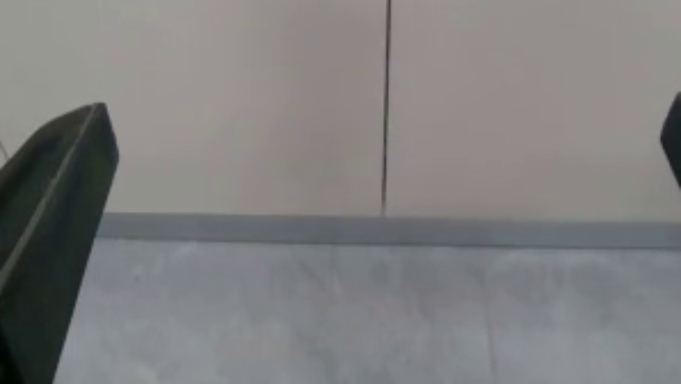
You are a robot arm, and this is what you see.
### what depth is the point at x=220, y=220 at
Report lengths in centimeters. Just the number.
93.2

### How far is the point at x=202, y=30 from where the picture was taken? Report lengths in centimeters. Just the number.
65.9

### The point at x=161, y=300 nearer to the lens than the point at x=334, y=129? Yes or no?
no

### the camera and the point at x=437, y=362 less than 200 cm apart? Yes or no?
yes

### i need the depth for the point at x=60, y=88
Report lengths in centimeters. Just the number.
71.3

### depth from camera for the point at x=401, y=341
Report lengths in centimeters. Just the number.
87.0

